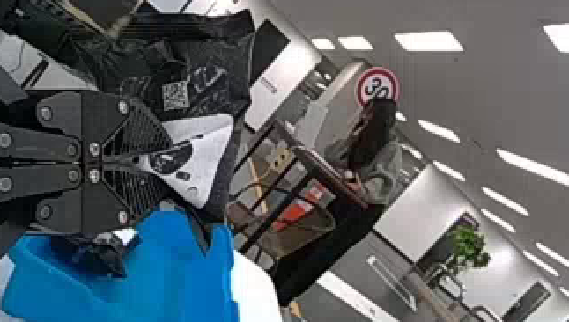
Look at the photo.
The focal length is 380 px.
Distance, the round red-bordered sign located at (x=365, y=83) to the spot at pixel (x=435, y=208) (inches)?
Around 154.7in, point to point.
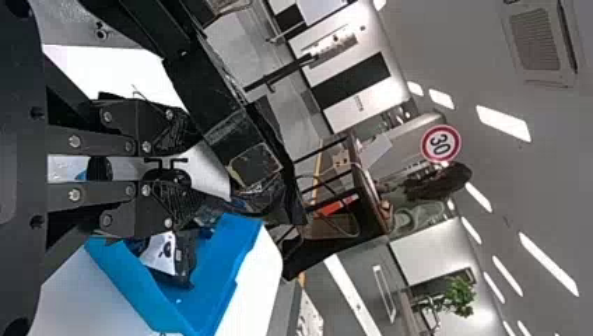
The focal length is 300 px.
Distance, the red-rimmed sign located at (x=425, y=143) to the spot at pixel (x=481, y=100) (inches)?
Around 50.1in, point to point.
